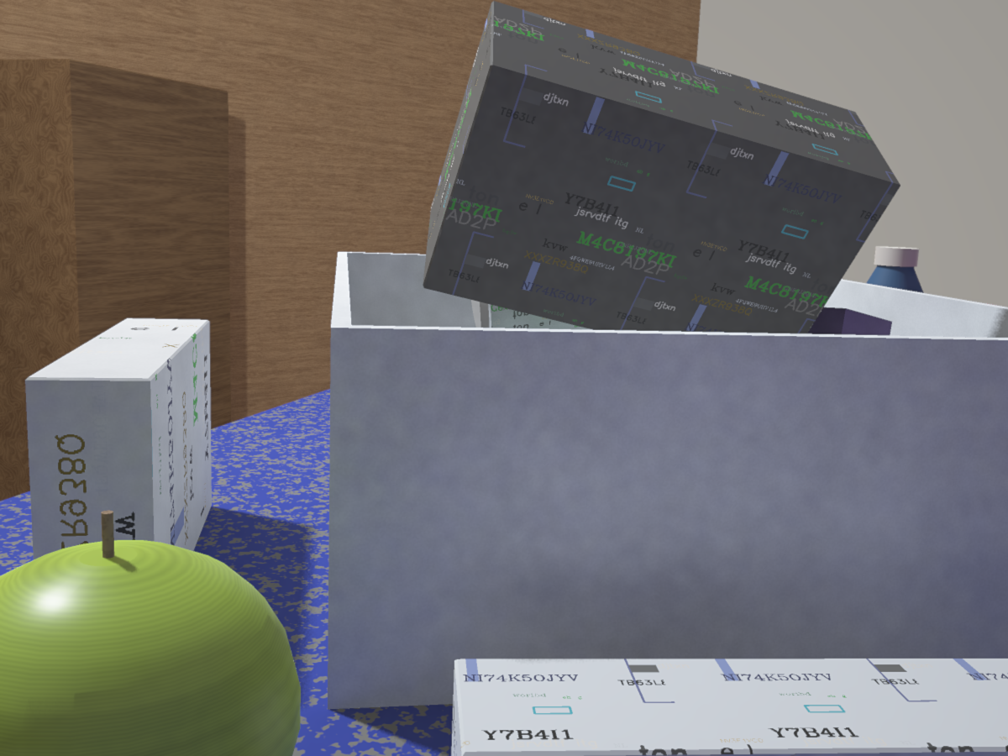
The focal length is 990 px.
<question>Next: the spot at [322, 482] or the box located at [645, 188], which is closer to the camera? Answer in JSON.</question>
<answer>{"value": "box located at [645, 188]"}</answer>
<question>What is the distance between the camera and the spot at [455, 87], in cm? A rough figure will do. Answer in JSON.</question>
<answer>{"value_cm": 447}</answer>
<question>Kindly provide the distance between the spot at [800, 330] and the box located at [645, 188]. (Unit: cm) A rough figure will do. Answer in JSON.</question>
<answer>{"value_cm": 10}</answer>
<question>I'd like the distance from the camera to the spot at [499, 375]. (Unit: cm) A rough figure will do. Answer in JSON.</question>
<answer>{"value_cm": 30}</answer>
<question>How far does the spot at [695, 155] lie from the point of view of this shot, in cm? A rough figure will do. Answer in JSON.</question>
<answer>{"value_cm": 39}</answer>
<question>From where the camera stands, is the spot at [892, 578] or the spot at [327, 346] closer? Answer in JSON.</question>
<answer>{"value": "spot at [892, 578]"}</answer>
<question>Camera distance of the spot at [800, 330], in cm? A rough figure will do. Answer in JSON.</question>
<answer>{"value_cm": 44}</answer>
